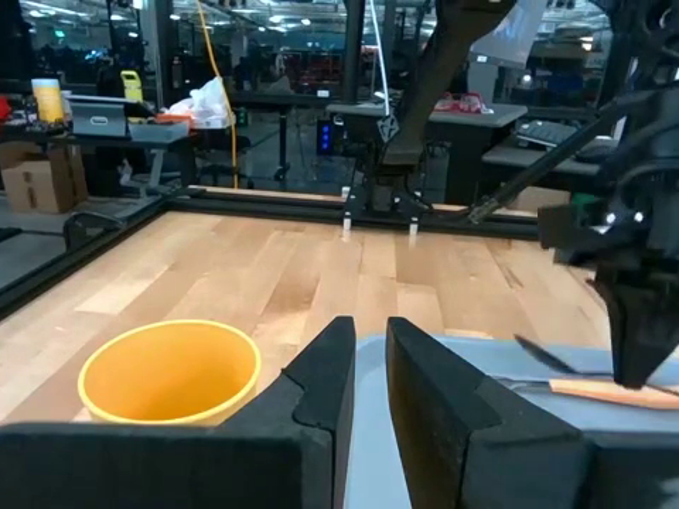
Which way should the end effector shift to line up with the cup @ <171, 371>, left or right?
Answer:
Left
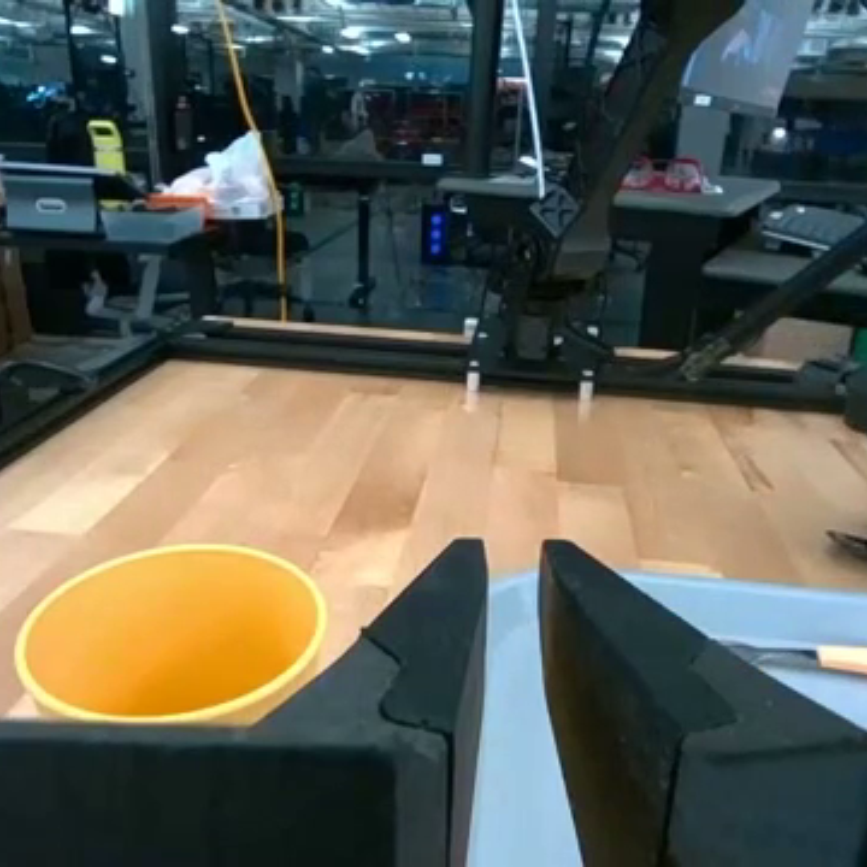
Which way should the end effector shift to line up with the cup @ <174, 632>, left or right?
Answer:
Left
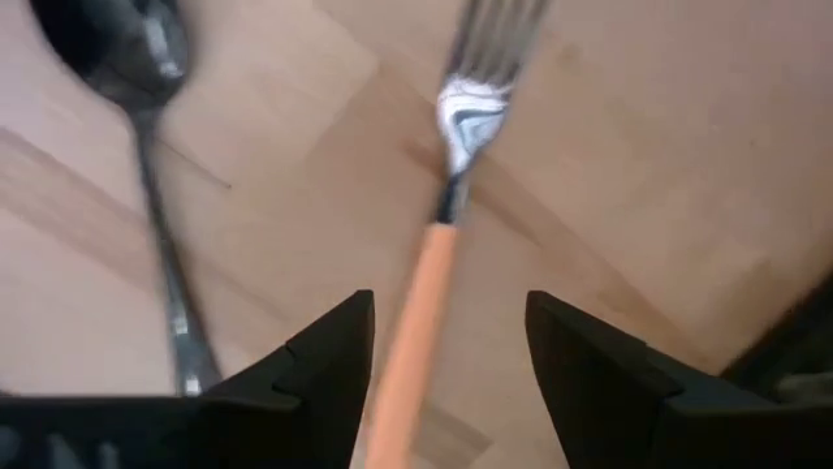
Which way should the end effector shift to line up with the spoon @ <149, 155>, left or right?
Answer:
Left
